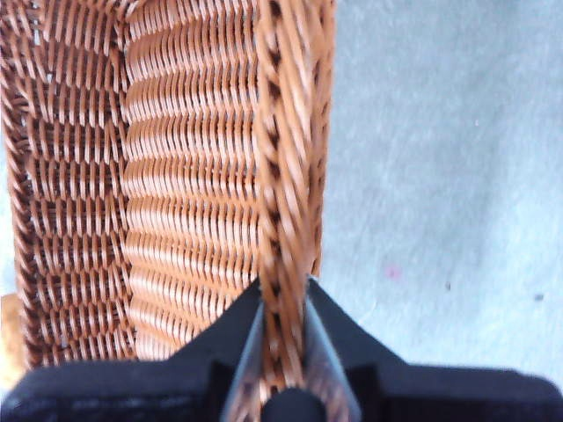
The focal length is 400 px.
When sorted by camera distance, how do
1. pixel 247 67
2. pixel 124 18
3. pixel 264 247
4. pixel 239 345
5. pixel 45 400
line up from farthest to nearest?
pixel 124 18 → pixel 247 67 → pixel 264 247 → pixel 239 345 → pixel 45 400

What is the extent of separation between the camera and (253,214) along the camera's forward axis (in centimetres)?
17.6

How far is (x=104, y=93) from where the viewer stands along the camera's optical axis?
0.797 feet

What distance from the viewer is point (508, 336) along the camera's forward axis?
0.845 feet

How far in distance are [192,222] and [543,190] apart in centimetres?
21.6

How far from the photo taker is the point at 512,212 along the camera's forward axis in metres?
0.257

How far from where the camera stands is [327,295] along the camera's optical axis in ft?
0.363

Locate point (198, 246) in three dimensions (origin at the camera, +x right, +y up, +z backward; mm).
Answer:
(-46, -19, -203)

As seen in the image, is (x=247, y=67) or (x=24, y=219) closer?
(x=247, y=67)

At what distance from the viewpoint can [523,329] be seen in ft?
0.835

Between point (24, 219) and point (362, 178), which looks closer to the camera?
point (24, 219)

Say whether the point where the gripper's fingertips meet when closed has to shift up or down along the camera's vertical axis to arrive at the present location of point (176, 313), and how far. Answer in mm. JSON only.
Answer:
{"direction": "down", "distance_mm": 31}

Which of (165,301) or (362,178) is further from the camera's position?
(362,178)

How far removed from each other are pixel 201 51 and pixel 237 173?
0.216ft

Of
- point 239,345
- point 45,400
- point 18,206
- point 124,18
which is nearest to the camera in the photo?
point 45,400

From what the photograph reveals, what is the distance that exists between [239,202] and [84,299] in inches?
4.93

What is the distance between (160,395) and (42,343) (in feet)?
0.694

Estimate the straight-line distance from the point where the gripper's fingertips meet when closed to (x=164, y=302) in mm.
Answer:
118

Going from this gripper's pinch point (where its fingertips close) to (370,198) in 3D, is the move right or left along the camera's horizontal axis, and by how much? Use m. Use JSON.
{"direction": "right", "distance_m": 0.060}

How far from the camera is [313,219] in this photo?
11.9 cm

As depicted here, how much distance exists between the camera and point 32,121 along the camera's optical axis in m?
0.220

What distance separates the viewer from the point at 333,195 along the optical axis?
0.982 feet

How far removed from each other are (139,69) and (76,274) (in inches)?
4.98

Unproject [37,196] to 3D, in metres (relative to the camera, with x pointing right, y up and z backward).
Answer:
(-0.140, 0.007, -0.222)

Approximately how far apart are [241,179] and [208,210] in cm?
2.8

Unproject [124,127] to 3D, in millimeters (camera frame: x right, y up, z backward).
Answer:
(-102, 51, -249)

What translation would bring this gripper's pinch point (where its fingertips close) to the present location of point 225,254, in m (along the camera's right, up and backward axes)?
(-0.030, 0.004, -0.056)
